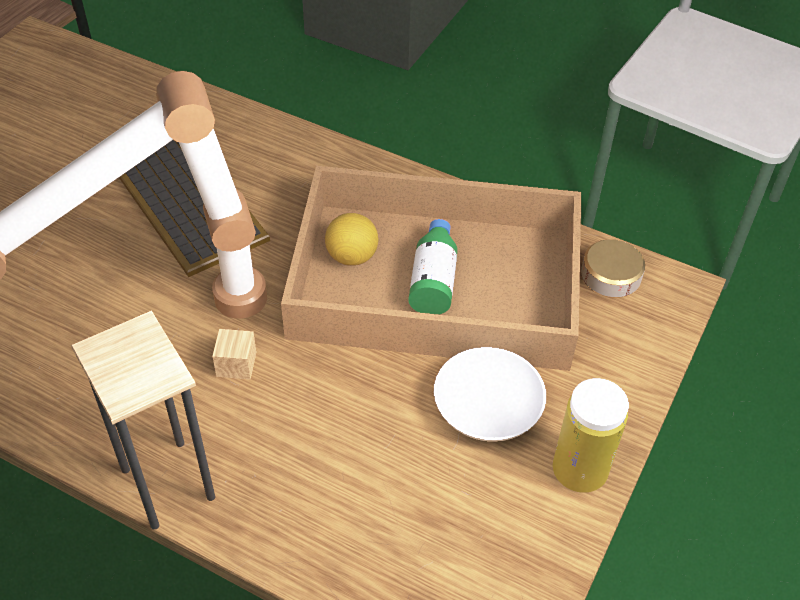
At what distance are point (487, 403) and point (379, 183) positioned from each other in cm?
37.2

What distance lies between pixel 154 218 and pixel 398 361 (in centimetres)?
42.9

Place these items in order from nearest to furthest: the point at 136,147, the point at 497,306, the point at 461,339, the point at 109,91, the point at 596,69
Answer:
the point at 136,147 < the point at 461,339 < the point at 497,306 < the point at 109,91 < the point at 596,69

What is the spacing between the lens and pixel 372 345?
138.8 cm

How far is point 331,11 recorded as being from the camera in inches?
125.58

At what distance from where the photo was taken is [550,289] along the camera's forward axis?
1462 millimetres

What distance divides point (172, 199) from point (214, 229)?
280 mm

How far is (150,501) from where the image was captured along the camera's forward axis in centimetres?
117.5

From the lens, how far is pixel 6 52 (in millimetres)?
1781

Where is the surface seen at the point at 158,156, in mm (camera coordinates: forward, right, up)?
(1602, -369, 219)

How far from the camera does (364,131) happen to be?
302.8 centimetres

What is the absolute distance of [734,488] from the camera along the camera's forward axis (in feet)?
7.551

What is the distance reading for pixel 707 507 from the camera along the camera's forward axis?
7.449ft

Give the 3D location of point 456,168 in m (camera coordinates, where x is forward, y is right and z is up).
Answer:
(2.937, 0.158, 0.368)

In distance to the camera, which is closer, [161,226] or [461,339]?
[461,339]

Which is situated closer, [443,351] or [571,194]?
[443,351]

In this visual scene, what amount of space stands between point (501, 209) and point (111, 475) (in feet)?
2.140

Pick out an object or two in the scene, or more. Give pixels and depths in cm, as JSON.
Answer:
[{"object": "can", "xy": [613, 268], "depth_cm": 144.7}, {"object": "bottle", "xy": [433, 270], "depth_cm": 140.3}]
